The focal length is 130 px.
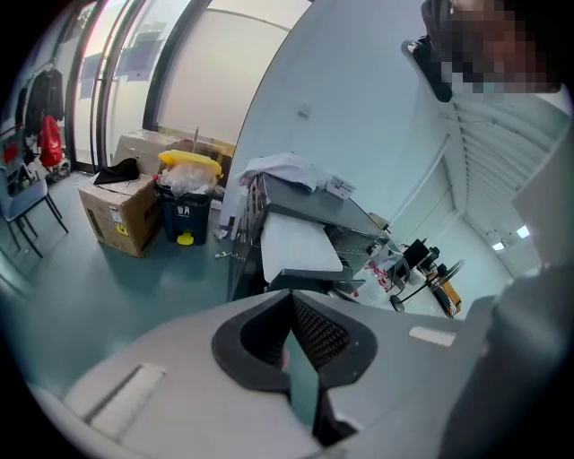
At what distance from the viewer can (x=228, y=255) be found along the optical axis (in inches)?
41.91

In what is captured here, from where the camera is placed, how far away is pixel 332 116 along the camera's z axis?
0.819m

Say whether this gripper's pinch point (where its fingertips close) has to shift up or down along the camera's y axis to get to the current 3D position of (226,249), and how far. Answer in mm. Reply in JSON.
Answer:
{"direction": "down", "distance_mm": 127}

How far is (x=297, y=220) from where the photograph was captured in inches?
13.45

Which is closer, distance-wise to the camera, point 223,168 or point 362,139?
point 362,139

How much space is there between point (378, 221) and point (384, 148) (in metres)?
1.036

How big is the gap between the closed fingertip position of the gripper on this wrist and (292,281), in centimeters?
9.5

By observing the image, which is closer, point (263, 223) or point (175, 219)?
point (263, 223)

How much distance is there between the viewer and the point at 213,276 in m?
0.872

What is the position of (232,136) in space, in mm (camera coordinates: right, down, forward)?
(-516, -848, 1054)

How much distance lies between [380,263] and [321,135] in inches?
63.03

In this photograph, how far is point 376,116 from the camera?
84.4cm

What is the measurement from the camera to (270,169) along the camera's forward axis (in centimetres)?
42.4

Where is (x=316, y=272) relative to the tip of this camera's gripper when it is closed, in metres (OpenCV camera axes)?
(0.037, 0.019, 0.108)

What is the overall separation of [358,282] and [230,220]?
1.255 metres

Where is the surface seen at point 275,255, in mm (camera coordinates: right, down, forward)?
(-24, 51, 247)

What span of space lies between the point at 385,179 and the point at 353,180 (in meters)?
0.468

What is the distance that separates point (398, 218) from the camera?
6.639 ft

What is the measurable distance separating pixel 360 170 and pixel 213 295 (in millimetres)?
1603

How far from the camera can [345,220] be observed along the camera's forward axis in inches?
16.50

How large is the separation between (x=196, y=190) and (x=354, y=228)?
827 millimetres

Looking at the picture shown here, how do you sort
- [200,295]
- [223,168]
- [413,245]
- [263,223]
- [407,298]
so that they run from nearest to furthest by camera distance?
[263,223] → [200,295] → [223,168] → [407,298] → [413,245]

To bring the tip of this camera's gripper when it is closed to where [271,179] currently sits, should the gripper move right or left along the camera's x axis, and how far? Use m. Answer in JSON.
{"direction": "left", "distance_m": 0.063}

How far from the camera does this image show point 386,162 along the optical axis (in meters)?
1.162

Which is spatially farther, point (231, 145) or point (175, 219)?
point (231, 145)

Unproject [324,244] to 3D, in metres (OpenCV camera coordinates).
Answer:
(0.088, 0.039, 0.329)

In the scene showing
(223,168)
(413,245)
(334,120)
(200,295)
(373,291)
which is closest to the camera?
(200,295)
